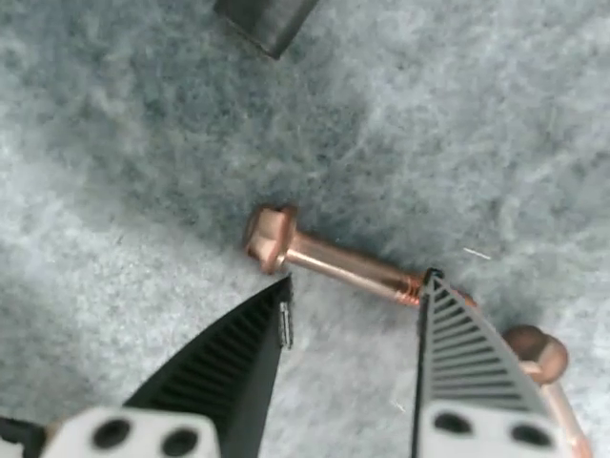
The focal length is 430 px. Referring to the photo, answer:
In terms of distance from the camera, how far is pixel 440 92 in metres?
0.102

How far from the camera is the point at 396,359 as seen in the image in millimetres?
131

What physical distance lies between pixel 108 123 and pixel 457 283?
0.330ft

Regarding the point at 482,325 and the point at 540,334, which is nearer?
the point at 482,325

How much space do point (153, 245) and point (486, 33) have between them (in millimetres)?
97

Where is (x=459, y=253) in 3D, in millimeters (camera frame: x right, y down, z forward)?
(42, 7, 117)

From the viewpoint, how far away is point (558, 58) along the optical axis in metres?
0.099

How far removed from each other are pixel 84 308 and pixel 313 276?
0.066 metres

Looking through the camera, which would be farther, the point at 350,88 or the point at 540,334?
the point at 540,334

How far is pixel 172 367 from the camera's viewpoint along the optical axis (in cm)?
9.3

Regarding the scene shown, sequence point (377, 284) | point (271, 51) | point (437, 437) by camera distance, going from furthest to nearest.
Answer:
1. point (377, 284)
2. point (271, 51)
3. point (437, 437)

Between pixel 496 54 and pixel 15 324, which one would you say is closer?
pixel 496 54

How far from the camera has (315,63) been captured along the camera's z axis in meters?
0.099

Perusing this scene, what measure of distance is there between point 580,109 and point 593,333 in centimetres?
6.7

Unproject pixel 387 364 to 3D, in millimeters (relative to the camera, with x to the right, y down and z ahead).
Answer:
(25, 41, 132)

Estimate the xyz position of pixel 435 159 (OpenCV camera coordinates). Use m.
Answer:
(0.032, -0.017, 0.108)

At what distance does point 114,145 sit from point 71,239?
3.0cm

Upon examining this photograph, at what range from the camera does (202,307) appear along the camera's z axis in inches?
4.86

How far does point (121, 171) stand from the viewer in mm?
108

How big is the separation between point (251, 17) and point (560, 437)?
101 millimetres

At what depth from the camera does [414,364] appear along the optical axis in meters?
0.133

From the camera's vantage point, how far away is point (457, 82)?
0.101m

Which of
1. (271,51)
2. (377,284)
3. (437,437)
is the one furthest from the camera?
(377,284)
